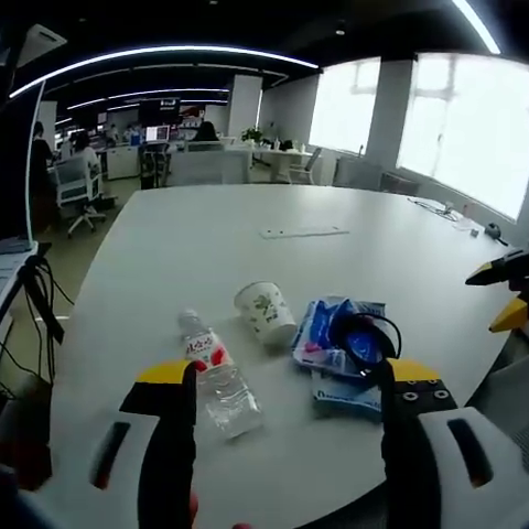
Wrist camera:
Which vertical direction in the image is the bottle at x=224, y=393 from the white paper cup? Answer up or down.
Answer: down
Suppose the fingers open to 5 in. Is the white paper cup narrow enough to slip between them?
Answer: yes
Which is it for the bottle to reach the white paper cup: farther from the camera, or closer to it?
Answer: farther
